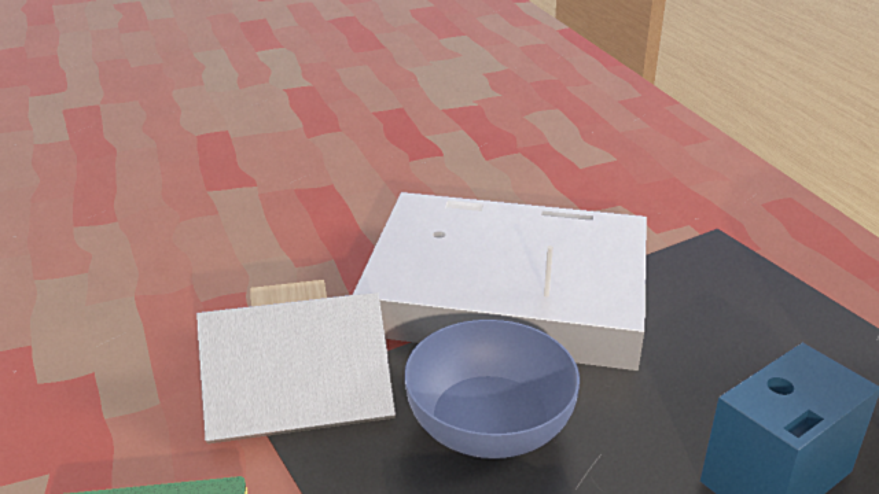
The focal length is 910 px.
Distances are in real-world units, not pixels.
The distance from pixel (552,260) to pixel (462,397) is 149 mm.
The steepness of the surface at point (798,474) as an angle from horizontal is 89 deg.
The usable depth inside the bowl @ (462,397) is 36 mm.
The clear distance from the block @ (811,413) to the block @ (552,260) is 95 mm.
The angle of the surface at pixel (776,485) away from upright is 0 deg.
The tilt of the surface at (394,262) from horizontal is 0 deg.
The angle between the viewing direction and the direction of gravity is 57 deg.
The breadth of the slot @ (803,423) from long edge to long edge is 10 mm.
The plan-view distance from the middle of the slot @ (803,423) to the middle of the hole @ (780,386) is 32 mm.
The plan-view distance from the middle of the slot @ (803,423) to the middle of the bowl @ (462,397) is 187 mm.
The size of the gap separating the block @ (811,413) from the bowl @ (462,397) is 83 mm.
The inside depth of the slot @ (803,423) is 10 mm.
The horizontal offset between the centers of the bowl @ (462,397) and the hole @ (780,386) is 173 mm.
